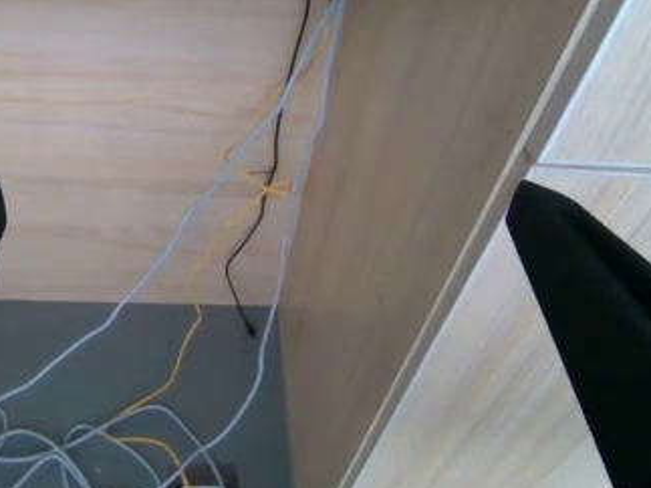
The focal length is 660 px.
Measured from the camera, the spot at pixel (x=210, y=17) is 33 inches away.
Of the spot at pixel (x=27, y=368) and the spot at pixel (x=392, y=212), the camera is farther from the spot at pixel (x=27, y=368).
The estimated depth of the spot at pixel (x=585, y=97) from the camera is 16 inches.
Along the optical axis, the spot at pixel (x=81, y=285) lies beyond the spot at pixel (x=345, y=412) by 14 inches.
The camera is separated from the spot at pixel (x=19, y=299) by 47 inches.
